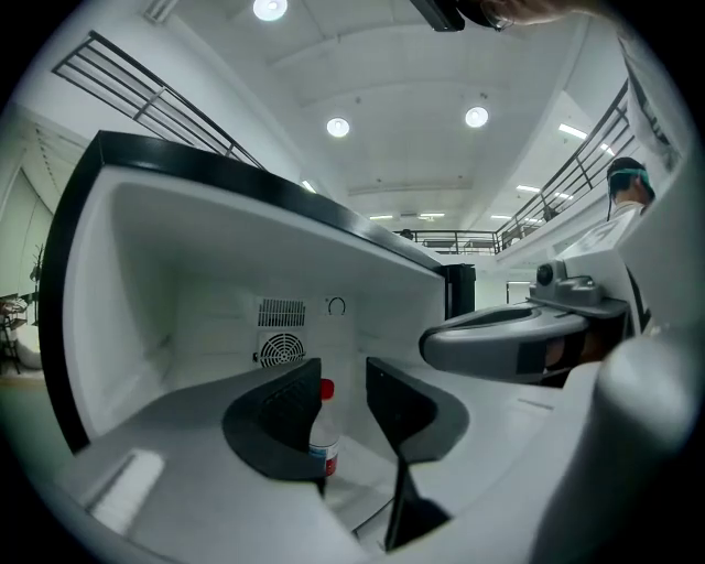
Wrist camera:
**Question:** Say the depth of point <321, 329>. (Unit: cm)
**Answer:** It's 32.0cm away.

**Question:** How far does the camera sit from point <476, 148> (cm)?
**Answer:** About 349.5cm.

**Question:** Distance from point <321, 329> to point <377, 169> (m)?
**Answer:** 6.435m or so.

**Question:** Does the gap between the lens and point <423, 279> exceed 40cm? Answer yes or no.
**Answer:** No

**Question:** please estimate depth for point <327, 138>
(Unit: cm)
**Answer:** Roughly 408.7cm.

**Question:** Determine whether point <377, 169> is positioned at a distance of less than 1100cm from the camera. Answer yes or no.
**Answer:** Yes

